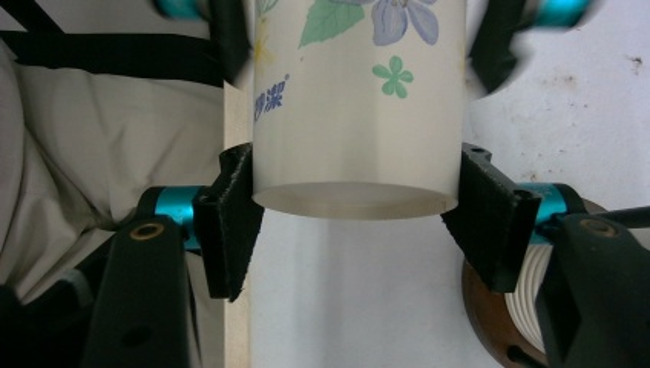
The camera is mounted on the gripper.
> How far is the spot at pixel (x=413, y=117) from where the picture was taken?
About 6.6 centimetres.
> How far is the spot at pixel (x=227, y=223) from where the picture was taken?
About 7.4 centimetres.
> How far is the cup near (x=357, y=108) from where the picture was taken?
About 6.3 centimetres.
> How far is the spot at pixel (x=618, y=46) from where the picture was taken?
About 22.4 centimetres.
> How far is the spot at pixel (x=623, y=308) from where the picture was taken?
About 4.9 centimetres.
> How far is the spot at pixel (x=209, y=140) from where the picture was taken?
About 34.7 centimetres.
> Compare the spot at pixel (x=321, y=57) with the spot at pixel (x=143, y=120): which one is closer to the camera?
The spot at pixel (x=321, y=57).
